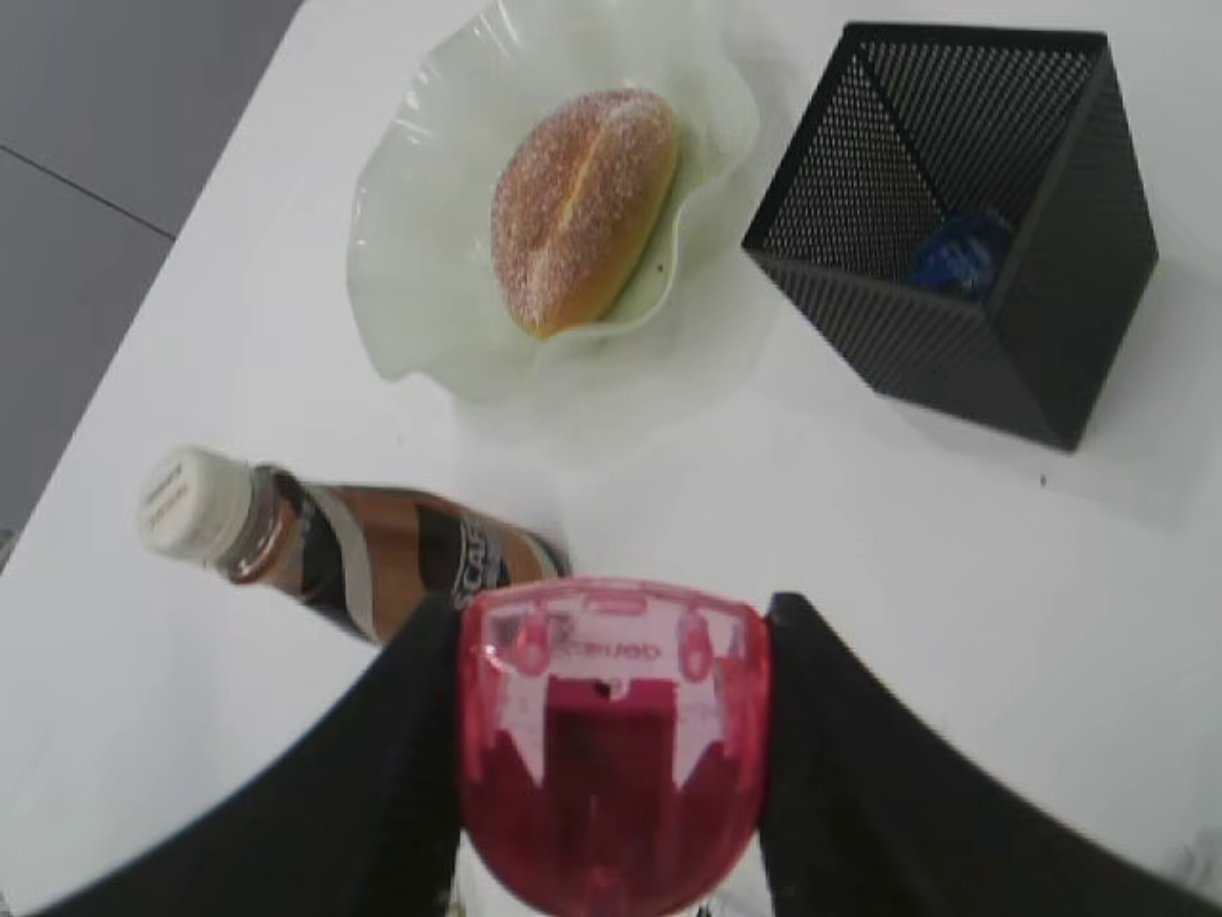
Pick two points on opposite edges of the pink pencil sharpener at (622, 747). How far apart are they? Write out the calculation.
Real span ~ 3.3 cm
Edge pixels: (461, 747), (768, 747)
Span in pixels = 768 - 461 = 307 px
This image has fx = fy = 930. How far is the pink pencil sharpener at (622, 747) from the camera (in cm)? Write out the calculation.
Depth = focal length * real span / span in pixels = 930 * 3.3 / 307 = 10.0 cm
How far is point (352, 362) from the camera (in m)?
0.524
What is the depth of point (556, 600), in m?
0.103
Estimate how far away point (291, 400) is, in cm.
54.5
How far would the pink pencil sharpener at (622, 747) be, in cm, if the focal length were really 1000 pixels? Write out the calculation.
Depth = focal length * real span / span in pixels = 1000 * 3.3 / 307 = 10.7 cm
